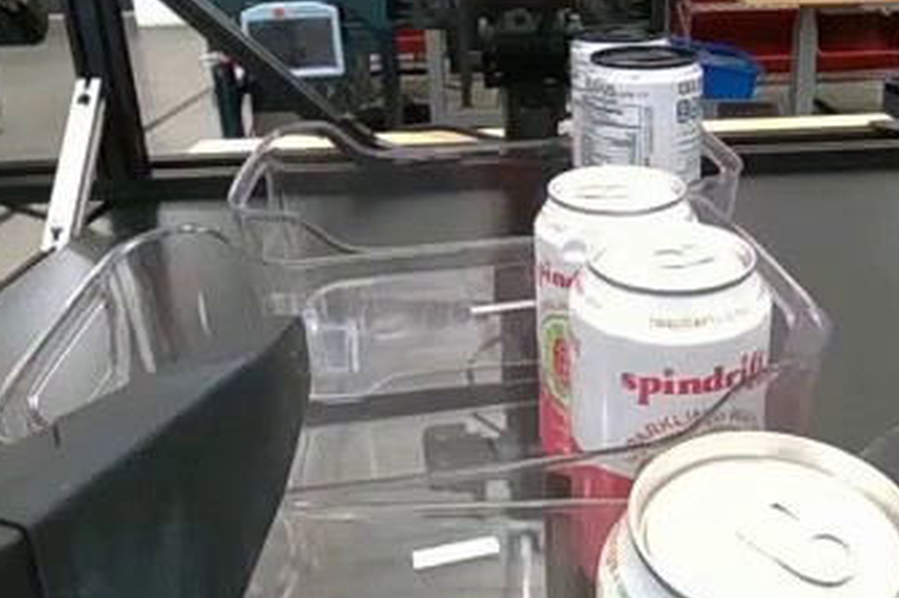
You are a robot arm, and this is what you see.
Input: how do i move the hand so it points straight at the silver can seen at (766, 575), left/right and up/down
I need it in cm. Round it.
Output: Right by 3 centimeters, then down by 6 centimeters
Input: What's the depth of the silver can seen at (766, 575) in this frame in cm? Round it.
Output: 16 centimeters
